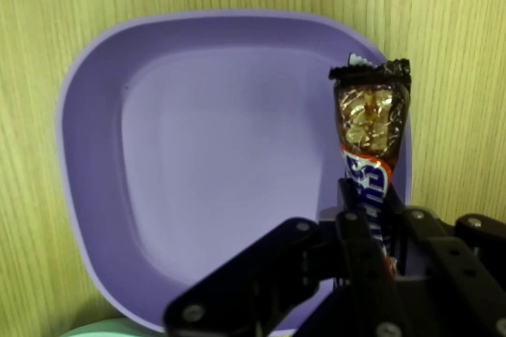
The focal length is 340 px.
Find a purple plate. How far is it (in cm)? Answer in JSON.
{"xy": [200, 157], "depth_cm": 20.9}
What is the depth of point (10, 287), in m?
0.229
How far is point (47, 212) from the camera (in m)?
0.216
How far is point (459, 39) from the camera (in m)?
0.198
